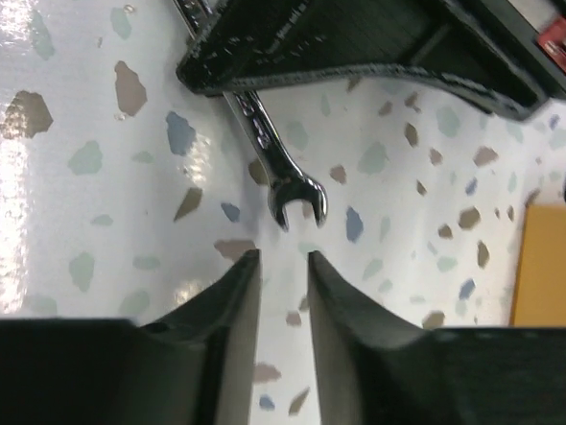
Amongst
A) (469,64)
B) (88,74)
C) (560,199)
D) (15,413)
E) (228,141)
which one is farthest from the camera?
(560,199)

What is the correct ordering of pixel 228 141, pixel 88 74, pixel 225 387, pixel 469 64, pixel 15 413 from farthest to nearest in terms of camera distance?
pixel 228 141 → pixel 88 74 → pixel 469 64 → pixel 225 387 → pixel 15 413

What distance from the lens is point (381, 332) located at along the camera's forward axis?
0.071 m

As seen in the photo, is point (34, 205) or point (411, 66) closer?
point (411, 66)

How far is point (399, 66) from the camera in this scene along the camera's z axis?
0.122 meters

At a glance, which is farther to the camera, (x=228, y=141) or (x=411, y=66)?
(x=228, y=141)

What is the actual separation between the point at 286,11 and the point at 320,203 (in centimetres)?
8.1

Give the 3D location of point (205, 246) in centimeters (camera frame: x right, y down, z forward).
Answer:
(-3.6, 1.6, 17.8)

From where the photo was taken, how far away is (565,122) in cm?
26.3

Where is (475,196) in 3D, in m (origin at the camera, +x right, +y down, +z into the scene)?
(0.124, -0.011, 0.241)

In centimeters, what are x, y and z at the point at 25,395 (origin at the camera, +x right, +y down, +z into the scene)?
(-2.1, 1.5, 3.0)

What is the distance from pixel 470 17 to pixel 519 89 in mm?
26

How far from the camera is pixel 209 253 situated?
7.08 inches

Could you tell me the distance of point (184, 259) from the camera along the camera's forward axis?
175mm

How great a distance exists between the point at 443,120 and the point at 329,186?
0.084 meters

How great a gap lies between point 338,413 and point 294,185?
10.6 centimetres

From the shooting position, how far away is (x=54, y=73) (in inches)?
5.63

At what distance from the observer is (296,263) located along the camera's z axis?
19.9 cm

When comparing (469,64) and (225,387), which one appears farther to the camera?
(469,64)

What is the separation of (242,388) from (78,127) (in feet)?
0.389

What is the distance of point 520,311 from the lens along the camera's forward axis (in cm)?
26.9

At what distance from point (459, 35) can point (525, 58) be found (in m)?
0.020

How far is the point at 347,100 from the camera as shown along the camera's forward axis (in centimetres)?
19.3
